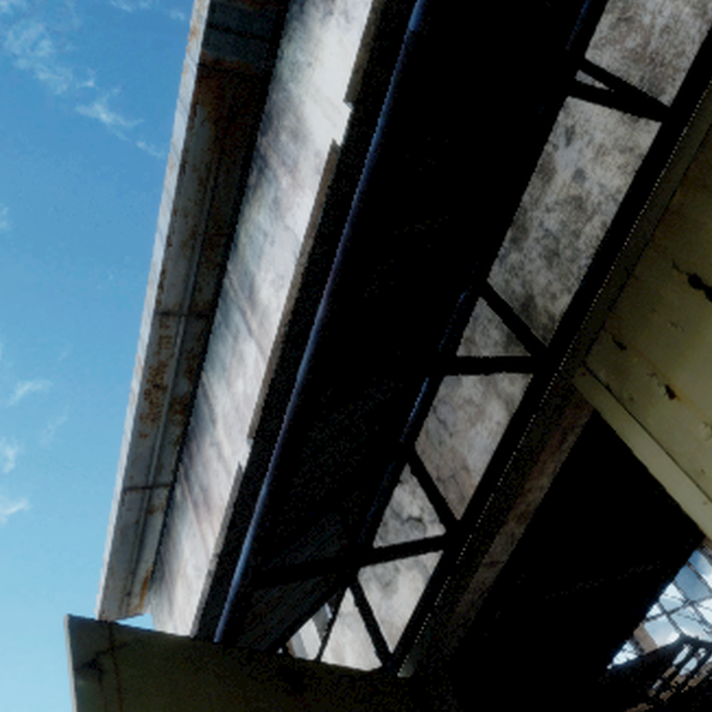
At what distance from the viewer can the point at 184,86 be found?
8.16m

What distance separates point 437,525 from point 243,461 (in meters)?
4.08

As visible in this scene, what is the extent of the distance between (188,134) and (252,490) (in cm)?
572

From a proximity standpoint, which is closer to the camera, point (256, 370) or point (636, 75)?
point (636, 75)

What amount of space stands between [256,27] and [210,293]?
3.41 metres

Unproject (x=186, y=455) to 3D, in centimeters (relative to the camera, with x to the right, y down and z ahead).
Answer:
(-233, 138, 1078)

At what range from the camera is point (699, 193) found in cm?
291

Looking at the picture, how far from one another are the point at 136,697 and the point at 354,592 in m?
2.82

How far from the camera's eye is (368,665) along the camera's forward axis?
587 centimetres

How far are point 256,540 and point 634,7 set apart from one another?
332cm

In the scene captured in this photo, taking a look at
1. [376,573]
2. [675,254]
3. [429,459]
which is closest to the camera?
[675,254]

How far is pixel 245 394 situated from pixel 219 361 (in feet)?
3.54

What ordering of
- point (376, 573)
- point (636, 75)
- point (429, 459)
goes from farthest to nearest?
point (376, 573), point (429, 459), point (636, 75)

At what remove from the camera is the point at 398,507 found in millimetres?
5418

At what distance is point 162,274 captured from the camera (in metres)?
9.11

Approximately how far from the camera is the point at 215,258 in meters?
9.22

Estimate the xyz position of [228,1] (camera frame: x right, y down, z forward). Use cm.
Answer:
(-128, -370, 737)

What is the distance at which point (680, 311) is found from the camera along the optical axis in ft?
9.94

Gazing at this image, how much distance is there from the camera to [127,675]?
332 centimetres

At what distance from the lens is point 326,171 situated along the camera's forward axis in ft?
21.8

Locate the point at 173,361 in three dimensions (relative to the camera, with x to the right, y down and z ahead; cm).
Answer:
(-235, 3, 999)

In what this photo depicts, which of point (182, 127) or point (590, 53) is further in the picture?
point (182, 127)

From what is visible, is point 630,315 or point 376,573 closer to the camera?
point 630,315
